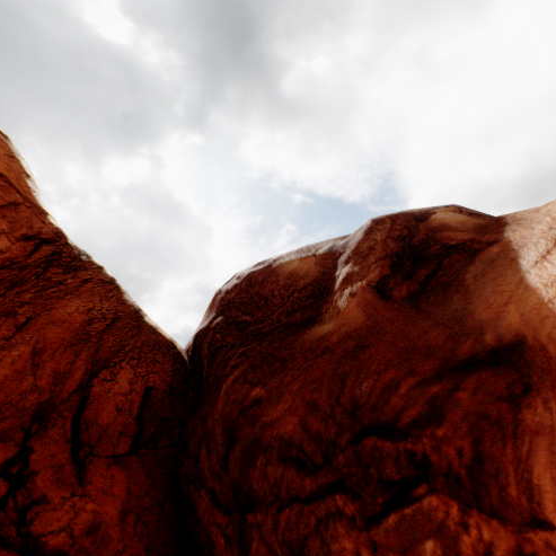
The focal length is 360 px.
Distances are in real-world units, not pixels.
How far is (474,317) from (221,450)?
657 centimetres

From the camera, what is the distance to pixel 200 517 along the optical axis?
9.12 m

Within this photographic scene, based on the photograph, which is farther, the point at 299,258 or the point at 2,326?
the point at 299,258

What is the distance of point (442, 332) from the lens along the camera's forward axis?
6.74 meters

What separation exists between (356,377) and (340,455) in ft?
4.70

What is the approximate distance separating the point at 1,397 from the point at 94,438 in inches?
93.7

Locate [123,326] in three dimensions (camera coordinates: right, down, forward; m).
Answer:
(-4.83, 1.57, 11.38)

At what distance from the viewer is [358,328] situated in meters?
7.63

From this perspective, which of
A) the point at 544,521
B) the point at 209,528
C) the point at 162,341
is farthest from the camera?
the point at 162,341

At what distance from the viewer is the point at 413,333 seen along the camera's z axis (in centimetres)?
694

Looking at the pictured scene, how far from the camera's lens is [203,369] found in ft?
38.5

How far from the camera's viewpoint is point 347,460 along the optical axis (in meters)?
5.86

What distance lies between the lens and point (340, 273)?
973cm

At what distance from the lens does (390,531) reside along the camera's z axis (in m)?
4.93

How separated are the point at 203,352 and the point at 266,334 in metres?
2.73

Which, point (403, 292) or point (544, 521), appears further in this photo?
point (403, 292)

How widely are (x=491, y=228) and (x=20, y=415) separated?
1106cm

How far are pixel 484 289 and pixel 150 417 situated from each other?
9.76 metres

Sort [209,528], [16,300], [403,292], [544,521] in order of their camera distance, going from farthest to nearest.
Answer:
[16,300] > [209,528] > [403,292] > [544,521]

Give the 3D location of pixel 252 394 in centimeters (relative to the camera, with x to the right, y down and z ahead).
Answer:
(-64, 294, 889)

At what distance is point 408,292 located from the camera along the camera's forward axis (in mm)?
7687

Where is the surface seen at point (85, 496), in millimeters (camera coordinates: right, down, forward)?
(-4329, 4952, 7963)
